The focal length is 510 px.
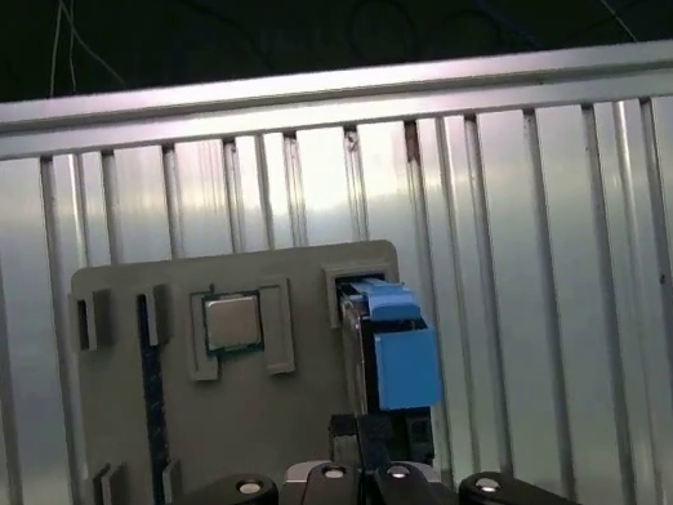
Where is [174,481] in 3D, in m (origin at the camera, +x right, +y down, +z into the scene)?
(-0.098, 0.138, 0.308)

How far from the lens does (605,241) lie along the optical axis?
0.345 m

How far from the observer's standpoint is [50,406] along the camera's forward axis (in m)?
0.328

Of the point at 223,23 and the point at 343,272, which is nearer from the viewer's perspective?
the point at 343,272

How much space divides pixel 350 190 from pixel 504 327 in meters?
0.137

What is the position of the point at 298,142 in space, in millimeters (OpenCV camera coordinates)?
(-25, -73, 335)

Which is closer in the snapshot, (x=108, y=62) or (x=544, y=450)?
(x=544, y=450)

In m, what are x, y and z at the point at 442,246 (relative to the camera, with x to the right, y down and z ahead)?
(0.070, -0.004, 0.339)

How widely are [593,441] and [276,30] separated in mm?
1078

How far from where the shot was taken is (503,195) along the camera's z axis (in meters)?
0.342

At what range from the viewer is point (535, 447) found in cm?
34.1

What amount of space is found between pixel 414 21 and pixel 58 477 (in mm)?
1144

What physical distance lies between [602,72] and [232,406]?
1.080 ft

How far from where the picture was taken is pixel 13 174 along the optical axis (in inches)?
12.85

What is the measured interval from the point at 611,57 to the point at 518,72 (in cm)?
6.4

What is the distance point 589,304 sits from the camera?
344 millimetres

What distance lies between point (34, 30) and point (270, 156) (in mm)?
1132

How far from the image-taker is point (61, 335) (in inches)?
12.93

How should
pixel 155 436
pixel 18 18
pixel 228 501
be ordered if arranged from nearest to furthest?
pixel 228 501 → pixel 155 436 → pixel 18 18

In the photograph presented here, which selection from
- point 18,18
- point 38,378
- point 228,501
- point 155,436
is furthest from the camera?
point 18,18

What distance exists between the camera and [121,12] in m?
1.145

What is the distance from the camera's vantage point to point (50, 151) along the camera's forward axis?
1.076ft

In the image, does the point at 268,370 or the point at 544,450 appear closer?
the point at 268,370
